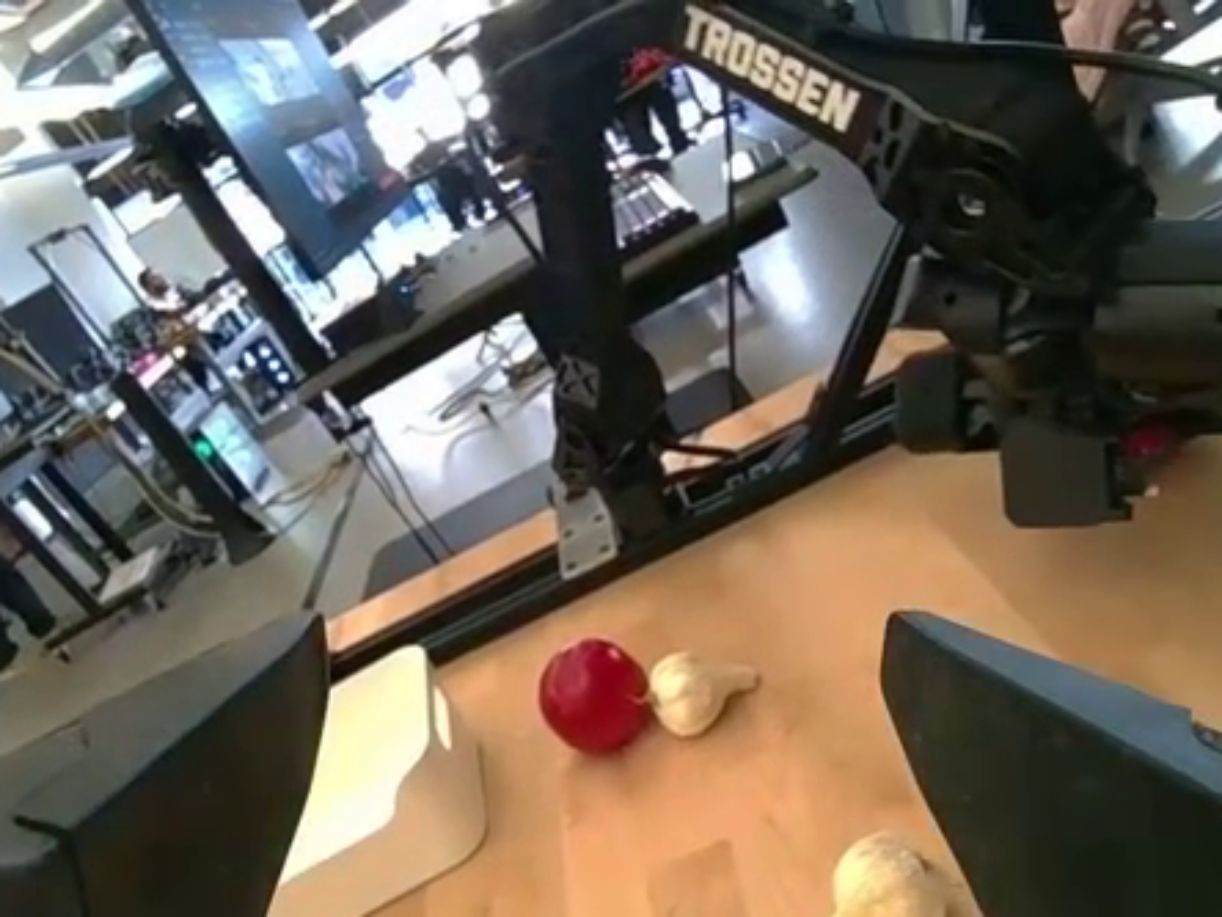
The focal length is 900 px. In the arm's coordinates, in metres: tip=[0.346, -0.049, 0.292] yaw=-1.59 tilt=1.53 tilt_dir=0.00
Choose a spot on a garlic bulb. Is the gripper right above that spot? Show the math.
Garlic bulb: at (890, 885)
Going straight down, the gripper lands: below the image
Gap right in the image: about 0.005 m
Gap up in the image: about 0.171 m
Image right, in the arm's axes = (cos(yaw), sin(yaw)) = (cos(-1.59), sin(-1.59)) = (-0.019, -1.000)
Image up, in the arm's axes = (-sin(yaw), cos(yaw)) = (1.000, -0.019)
Move = gap right * image right + gap up * image up = 0.005 * (-0.019, -1.000) + 0.171 * (1.000, -0.019) = (0.171, -0.008) m
New position = tip + move = (0.346, -0.049) + (0.171, -0.008) = (0.517, -0.057) m
Length of the move = sqrt(0.171^2 + (-0.008)^2) = 0.171 m
Lined up (within 0.02 m)? 0.171 >= 0.02, so no
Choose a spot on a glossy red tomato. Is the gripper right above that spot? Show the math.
Glossy red tomato: at (595, 678)
Going straight down, the gripper lands: below the image
Gap right in the image: about -0.103 m
Gap up in the image: about 0.366 m
Image right, in the arm's axes = (cos(yaw), sin(yaw)) = (cos(-1.59), sin(-1.59)) = (-0.019, -1.000)
Image up, in the arm's axes = (-sin(yaw), cos(yaw)) = (1.000, -0.019)
Move = gap right * image right + gap up * image up = -0.103 * (-0.019, -1.000) + 0.366 * (1.000, -0.019) = (0.368, 0.096) m
New position = tip + move = (0.346, -0.049) + (0.368, 0.096) = (0.714, 0.047) m
Length of the move = sqrt(0.368^2 + 0.096^2) = 0.380 m
Lined up (within 0.02 m)? 0.380 >= 0.02, so no
